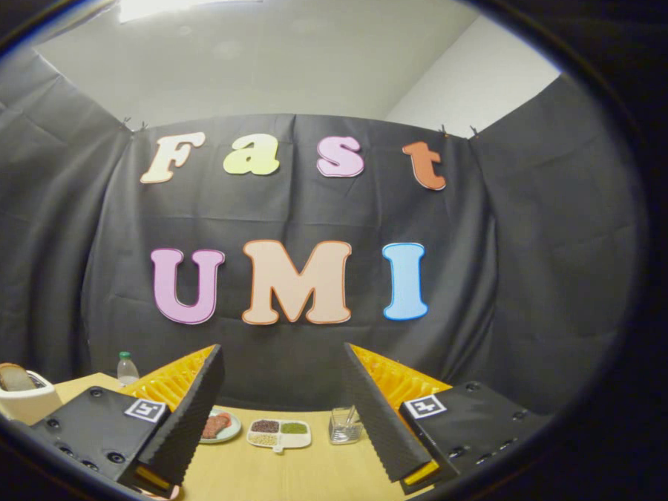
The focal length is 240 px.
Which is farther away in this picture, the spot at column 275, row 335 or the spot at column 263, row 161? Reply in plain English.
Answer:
For the spot at column 275, row 335 versus the spot at column 263, row 161, the deeper object is the spot at column 263, row 161.
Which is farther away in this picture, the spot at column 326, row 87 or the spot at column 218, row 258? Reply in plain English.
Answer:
For the spot at column 326, row 87 versus the spot at column 218, row 258, the deeper object is the spot at column 326, row 87.
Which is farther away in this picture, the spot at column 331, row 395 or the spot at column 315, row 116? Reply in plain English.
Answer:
For the spot at column 331, row 395 versus the spot at column 315, row 116, the deeper object is the spot at column 315, row 116.
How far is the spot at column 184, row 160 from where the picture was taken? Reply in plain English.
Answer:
The image puts the spot at column 184, row 160 at a depth of 75.4 cm.
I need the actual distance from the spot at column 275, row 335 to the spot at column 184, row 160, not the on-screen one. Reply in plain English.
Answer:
Going straight from the spot at column 275, row 335 to the spot at column 184, row 160 covers 81.2 cm.
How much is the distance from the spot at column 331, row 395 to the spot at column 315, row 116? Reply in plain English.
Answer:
Measured in 3D, the distance from the spot at column 331, row 395 to the spot at column 315, row 116 is 124.0 cm.
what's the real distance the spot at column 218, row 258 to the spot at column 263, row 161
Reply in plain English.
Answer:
From the spot at column 218, row 258 to the spot at column 263, row 161 it is 43.0 cm.
